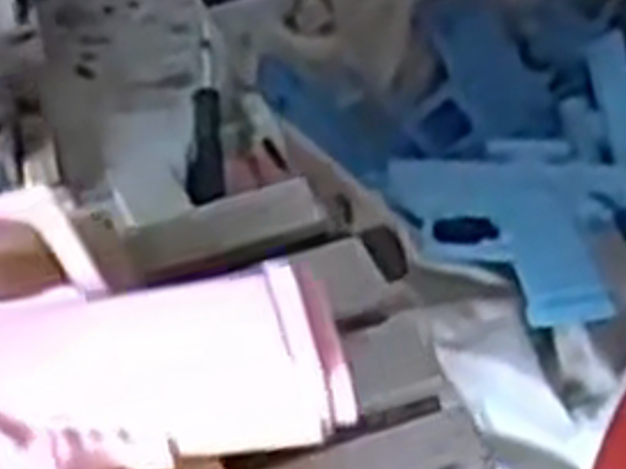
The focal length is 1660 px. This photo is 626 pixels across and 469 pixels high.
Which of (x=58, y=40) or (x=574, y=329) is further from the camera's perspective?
(x=574, y=329)

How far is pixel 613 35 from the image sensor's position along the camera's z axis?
3.093ft

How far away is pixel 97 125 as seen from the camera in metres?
0.62

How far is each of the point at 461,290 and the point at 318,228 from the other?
378mm

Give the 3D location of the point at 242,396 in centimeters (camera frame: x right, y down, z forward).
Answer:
(-1.5, 3.6, 36.5)

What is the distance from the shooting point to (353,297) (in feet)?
1.52

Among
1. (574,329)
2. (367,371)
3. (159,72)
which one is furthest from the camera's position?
(574,329)

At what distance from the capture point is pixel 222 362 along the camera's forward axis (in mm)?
368

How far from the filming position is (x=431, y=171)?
882 millimetres

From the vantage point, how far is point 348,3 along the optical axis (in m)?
0.93

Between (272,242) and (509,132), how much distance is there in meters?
0.46

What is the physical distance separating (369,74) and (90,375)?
574 mm

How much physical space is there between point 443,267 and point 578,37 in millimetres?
180

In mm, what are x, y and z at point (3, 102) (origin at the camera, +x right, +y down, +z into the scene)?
(-106, -45, 573)

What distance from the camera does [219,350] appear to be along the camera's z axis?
0.37m

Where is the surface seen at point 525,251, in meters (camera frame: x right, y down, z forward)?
(0.109, 0.009, 0.846)

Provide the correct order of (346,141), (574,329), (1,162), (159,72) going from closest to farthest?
(1,162), (159,72), (574,329), (346,141)

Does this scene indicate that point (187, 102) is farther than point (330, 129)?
No

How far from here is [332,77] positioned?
899mm

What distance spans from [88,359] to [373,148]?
0.54 meters

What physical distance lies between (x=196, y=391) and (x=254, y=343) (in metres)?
0.02

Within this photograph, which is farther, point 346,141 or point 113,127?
point 346,141

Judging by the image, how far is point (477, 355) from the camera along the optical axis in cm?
81.5
